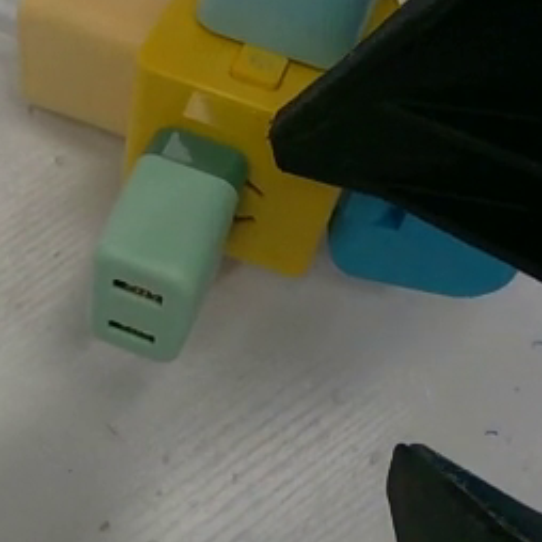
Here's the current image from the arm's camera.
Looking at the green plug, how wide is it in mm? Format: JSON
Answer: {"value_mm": 27}
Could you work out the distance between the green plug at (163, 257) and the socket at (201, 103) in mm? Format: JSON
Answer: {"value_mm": 42}
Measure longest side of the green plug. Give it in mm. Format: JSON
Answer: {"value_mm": 47}
